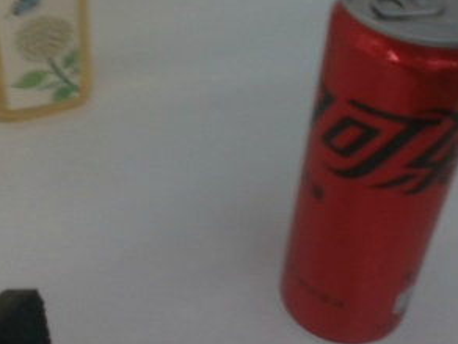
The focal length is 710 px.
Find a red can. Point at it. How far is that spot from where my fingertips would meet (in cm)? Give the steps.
Where the fingertips would meet: pixel (329, 328), depth ~ 11.9 cm
Red can: pixel (413, 46), depth ~ 20.8 cm
Forward = object depth - fingertip depth = 20.8 - 11.9 = 8.9 cm
Right of the fingertips ~ 2.7 cm
Down from the fingertips ~ -6.1 cm
Straight-line distance = sqrt(forward**2 + right**2 + down**2) = sqrt(8.9**2 + 2.7**2 + (-6.1)**2) = 11.1 cm
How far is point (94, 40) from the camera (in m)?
0.466
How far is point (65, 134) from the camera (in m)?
0.385
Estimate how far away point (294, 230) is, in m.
0.281
